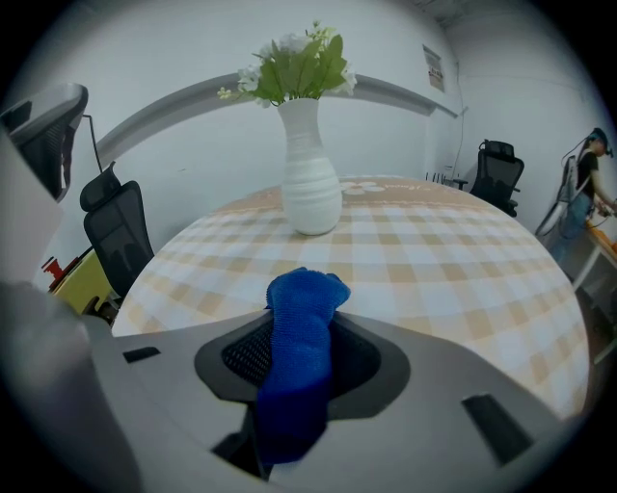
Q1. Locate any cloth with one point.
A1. (300,336)

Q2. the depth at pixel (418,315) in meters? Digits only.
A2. 0.104

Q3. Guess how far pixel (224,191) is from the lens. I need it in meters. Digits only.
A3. 0.970

